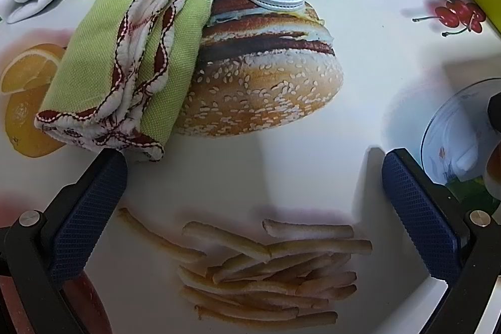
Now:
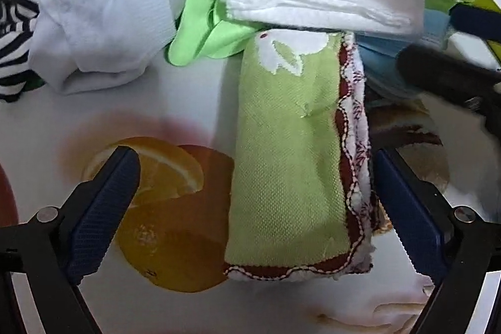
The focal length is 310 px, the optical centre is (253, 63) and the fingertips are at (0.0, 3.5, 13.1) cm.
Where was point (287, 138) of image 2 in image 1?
[105, 19]
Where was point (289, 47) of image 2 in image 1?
out of view
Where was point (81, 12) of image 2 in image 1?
out of view
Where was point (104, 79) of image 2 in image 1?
[31, 7]
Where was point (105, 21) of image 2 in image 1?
out of view
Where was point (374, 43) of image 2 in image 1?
out of view
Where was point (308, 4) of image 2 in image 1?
out of view
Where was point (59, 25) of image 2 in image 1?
out of view
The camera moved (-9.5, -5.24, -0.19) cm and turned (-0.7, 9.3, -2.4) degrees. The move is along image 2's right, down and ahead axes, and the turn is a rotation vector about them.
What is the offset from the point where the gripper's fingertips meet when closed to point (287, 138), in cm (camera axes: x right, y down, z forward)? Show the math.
Same point in image 1: (105, 19)
Lens distortion: large, but it mostly cancels out here
Without the rotation = (105, 19) rotated by (0.7, -9.3, 2.4) degrees = (39, 3)
Disparity in x = 39 - 287 = -248 px
Pixels from centre = 39 - 253 = -214 px
Depth = (focal length * move right - pixels from centre * move ahead) / disparity = (310 * (-9.5) - (-214) * (-0.19)) / (-248) = (-2945 - 40.66) / (-248) = -2985.66 / (-248) = 12.0 cm
Right of the camera = (x - centre x) * depth / focal length = (287 - 253) * 12.0 / 310 = 1.3 cm
Down from the camera = (y - centre y) * depth / focal length = (138 - 63) * 12.0 / 310 = 2.9 cm
From the fingertips = (right, down, depth) - fingertips = (1.3, 2.9, 12.0) - (0.0, 3.5, 13.1) = (1.3, -0.6, -1.1) cm
Between the fingers? yes
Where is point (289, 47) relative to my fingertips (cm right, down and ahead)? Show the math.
Same point in image 1: out of view, so can't triangulate
Depth by eye ~ 13.8 cm
Right of the camera = (x - centre x) * depth / focal length = (289 - 253) * 13.8 / 310 = 1.6 cm
Down from the camera = (y - centre y) * depth / focal length = (47 - 63) * 13.8 / 310 = -0.7 cm
From the fingertips = (right, down, depth) - fingertips = (1.6, -0.7, 13.8) - (0.0, 3.5, 13.1) = (1.6, -4.2, 0.7) cm
Between the fingers? no
